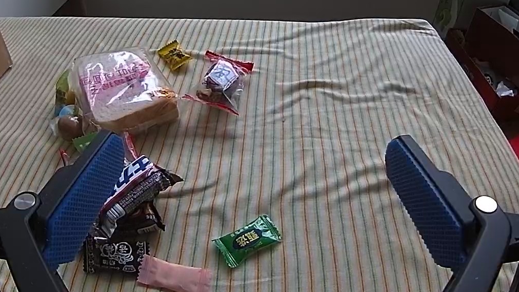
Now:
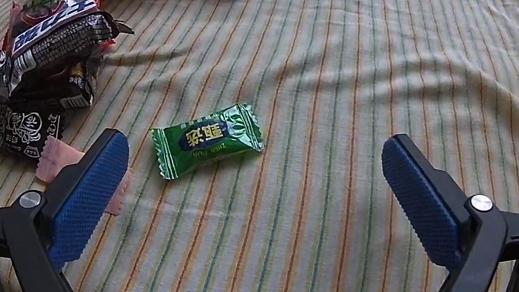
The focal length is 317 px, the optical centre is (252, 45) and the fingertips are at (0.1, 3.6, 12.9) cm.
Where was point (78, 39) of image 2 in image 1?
[150, 191]
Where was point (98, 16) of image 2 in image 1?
[159, 173]
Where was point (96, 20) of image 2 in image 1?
[158, 176]
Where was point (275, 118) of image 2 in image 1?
[283, 221]
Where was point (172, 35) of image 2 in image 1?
[199, 171]
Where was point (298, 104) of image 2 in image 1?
[295, 210]
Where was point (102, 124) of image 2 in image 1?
[173, 241]
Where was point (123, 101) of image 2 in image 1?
[183, 224]
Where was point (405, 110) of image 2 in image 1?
[358, 202]
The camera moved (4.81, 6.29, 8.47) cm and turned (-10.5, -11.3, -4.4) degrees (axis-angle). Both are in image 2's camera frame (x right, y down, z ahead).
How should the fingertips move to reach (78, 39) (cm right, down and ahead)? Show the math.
In image 1: (150, 191)
Lens distortion: large, but it mostly cancels out here
With the camera's turn undone = (150, 191) rotated by (10.5, 11.3, 4.4) degrees = (212, 116)
Parallax in x = 212 - 78 = 134 px
Pixels from centre = 212 - 252 = -40 px
Depth = (focal length * move right - pixels from centre * move ahead) / parallax = (317 * 4.81 - (-40) * 8.47) / 134 = (1524.77 - (-338.8)) / 134 = 1863.57 / 134 = 13.9 cm
Right of the camera ≈ -8.6 cm
Down from the camera ≈ -0.3 cm
From the fingertips = (right, down, depth) - fingertips = (-8.6, -0.3, 13.9) - (0.1, 3.6, 12.9) = (-8.7, -3.9, 1.0) cm
Would closing now pinch that exact spot? no
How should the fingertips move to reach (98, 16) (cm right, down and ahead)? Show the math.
In image 1: (159, 173)
Lens distortion: large, but it mostly cancels out here
With the camera's turn undone = (159, 173) rotated by (10.5, 11.3, 4.4) degrees = (221, 101)
Parallax in x = 221 - 98 = 123 px
Pixels from centre = 221 - 252 = -31 px
Depth = (focal length * move right - pixels from centre * move ahead) / parallax = (317 * 4.81 - (-31) * 8.47) / 123 = (1524.77 - (-262.57)) / 123 = 1787.34 / 123 = 14.5 cm
Right of the camera ≈ -7.7 cm
Down from the camera ≈ -1.5 cm
From the fingertips = (right, down, depth) - fingertips = (-7.7, -1.5, 14.5) - (0.1, 3.6, 12.9) = (-7.8, -5.1, 1.6) cm
Would closing now pinch that exact spot? no
